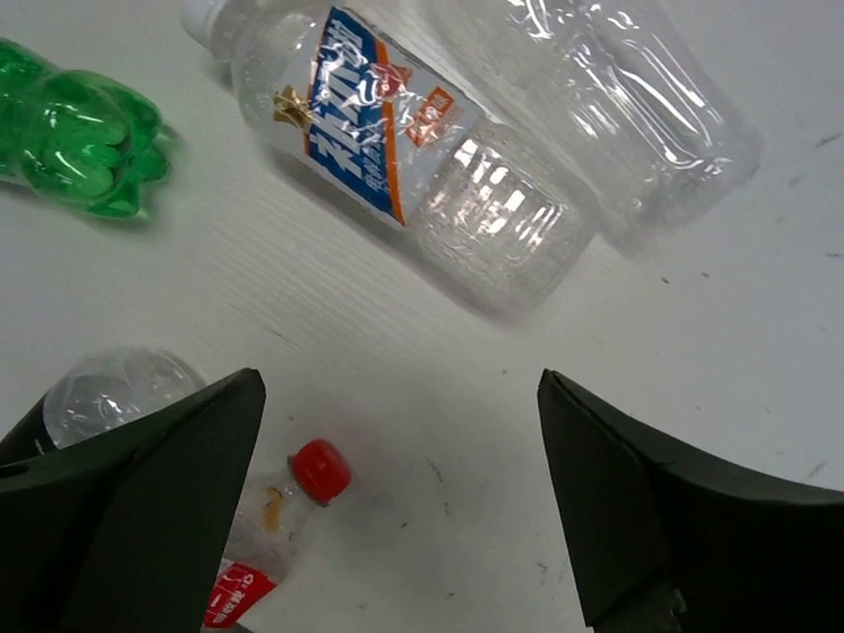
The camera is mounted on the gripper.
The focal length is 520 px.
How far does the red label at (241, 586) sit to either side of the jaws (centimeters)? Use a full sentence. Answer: Measured sideways from the fingers, the position of the red label at (241, 586) is 8.1 cm left.
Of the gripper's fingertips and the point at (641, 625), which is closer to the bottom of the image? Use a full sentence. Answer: The point at (641, 625) is closer to the bottom edge than the gripper's fingertips.
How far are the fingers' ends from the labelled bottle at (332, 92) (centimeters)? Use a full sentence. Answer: The Euclidean distance from the gripper fingertips to the labelled bottle at (332, 92) is 12.0 cm.
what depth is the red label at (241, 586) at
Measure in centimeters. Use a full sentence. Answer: Along the camera's viewing axis, the red label at (241, 586) is 24.9 cm out.
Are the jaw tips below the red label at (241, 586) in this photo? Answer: No.
